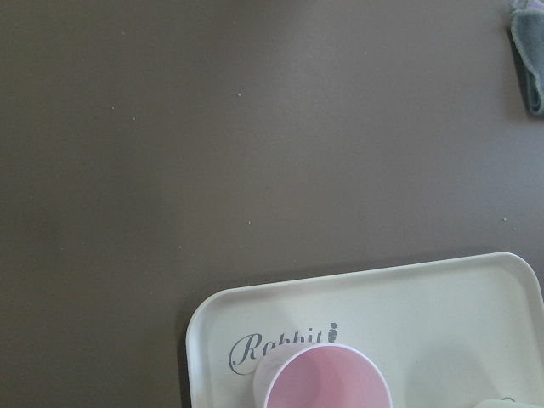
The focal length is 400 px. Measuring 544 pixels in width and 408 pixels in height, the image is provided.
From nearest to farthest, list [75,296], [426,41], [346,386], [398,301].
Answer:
[75,296] < [346,386] < [398,301] < [426,41]

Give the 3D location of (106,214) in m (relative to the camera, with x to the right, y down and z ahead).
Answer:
(-0.121, 0.006, 0.290)

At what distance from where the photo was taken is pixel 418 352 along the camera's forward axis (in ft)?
1.059

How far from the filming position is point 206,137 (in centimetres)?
31.9

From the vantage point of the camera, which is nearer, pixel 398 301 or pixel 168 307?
pixel 168 307

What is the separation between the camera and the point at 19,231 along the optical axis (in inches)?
10.81

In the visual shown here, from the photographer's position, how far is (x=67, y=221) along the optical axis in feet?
0.928

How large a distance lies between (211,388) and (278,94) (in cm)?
23.9

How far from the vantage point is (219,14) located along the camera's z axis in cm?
34.3

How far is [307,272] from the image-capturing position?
31.6 cm

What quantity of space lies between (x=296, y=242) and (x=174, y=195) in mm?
102

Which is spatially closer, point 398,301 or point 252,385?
point 252,385

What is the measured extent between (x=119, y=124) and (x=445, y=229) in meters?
0.289

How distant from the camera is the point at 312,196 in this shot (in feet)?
1.082

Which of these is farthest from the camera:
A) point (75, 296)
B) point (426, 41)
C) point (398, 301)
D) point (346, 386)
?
point (426, 41)

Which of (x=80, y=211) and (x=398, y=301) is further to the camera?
(x=398, y=301)

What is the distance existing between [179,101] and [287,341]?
0.679ft

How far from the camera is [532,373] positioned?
1.126 feet

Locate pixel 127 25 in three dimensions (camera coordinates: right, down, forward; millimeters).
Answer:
(-118, -148, 322)

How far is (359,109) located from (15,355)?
0.325 metres

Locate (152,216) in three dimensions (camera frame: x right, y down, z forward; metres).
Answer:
(-0.090, 0.007, 0.297)

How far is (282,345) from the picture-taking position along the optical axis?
29.8cm

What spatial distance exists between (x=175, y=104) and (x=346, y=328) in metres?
0.225
